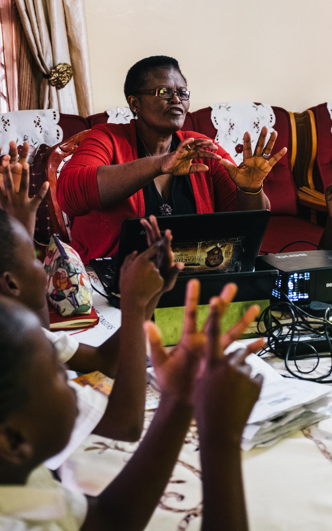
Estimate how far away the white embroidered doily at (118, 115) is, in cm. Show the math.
Endpoints: (107, 119), (133, 117)
True size: about 15.6 cm
Size in the image = sqrt((133 - 107)^2 + (119 - 117)^2) = 26 px
Focal length: about 410 px
Depth = focal length * true size / size in the image = 410 * 15.6 / 26 = 246.0 cm
